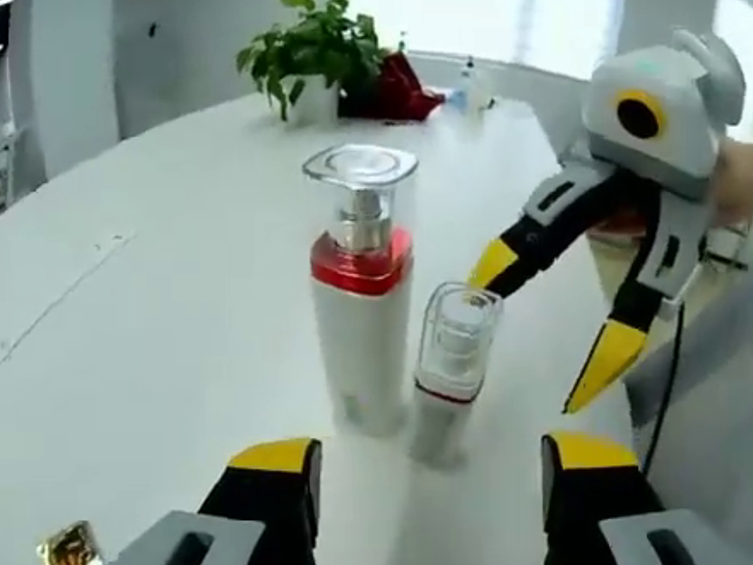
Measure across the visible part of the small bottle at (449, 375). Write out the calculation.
Actual span ≈ 2.8 cm
Endpoints: (416, 367), (481, 384)
Span in the image = √((481 - 416)² + (384 - 367)²) = 67 px
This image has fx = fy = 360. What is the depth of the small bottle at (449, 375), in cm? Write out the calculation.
Distance from the camera = focal length · actual span / span in the image = 360 · 2.8 / 67 = 15.0 cm
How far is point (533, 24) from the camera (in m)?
1.786
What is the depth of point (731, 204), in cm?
18.4
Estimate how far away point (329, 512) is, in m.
0.168
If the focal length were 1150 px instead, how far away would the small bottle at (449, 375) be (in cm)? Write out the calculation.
Distance from the camera = focal length · actual span / span in the image = 1150 · 2.8 / 67 = 48.1 cm
